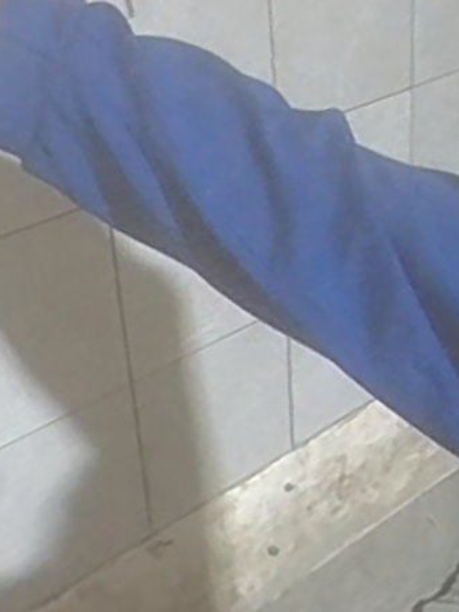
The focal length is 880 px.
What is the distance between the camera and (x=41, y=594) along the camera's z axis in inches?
27.20

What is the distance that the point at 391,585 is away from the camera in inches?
41.70

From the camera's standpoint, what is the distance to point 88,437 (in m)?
0.651

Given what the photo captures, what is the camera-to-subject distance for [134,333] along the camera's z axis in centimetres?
63.8

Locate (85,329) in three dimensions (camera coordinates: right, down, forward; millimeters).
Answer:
(-99, 15, 610)

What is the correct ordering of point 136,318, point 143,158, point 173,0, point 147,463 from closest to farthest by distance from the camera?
1. point 143,158
2. point 173,0
3. point 136,318
4. point 147,463

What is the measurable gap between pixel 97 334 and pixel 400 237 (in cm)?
34.3

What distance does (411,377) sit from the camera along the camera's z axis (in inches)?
12.58

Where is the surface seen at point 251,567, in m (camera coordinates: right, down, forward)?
(0.019, 0.233, 0.837)

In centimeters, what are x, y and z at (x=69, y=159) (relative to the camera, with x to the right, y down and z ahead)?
(-5.9, -5.4, 32.1)

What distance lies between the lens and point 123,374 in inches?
25.51

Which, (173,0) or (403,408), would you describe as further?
(173,0)

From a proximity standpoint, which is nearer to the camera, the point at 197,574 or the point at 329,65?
the point at 329,65

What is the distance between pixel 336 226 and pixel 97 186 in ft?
0.296

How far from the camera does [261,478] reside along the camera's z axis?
80.1 cm

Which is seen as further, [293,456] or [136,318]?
[293,456]

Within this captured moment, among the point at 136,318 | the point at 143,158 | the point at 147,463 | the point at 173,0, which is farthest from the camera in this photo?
the point at 147,463

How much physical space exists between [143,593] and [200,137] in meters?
0.536

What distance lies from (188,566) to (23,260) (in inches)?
13.53

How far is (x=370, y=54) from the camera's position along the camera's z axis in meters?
0.686

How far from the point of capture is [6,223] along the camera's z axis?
524 mm

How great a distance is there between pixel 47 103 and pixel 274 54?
0.351m

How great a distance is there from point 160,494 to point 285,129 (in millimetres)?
462
